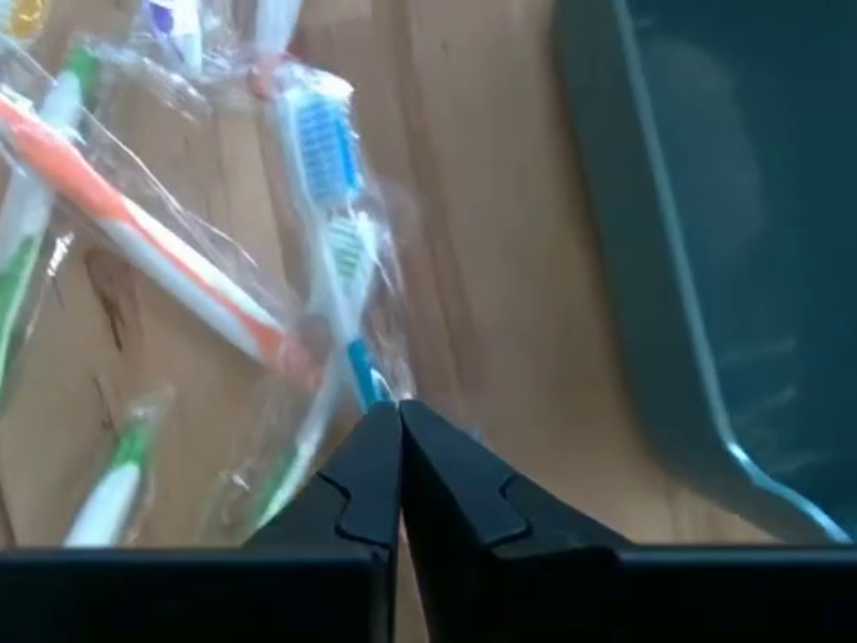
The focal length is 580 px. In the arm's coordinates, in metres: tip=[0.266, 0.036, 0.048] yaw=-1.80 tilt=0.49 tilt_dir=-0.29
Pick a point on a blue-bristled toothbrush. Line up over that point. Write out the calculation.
Blue-bristled toothbrush: pixel (325, 197)
Spot straight below the gripper: (382, 411)
Offset right in the picture ≈ -0.017 m
Offset up in the picture ≈ 0.059 m
Picture right, in the arm's axes = (cos(yaw), sin(yaw)) = (cos(-1.80), sin(-1.80)) = (-0.227, -0.974)
Picture up, in the arm's axes = (-sin(yaw), cos(yaw)) = (0.974, -0.227)
Move = offset right × picture right + offset up × picture up = -0.017 × (-0.227, -0.974) + 0.059 × (0.974, -0.227) = (0.061, 0.003) m
Goal = tip + move = (0.266, 0.036) + (0.061, 0.003) = (0.327, 0.039) m
Distance to move = √(0.061² + 0.003²) = 0.061 m
Already lined up (within 0.02 m)? 0.061 ≥ 0.02, so no
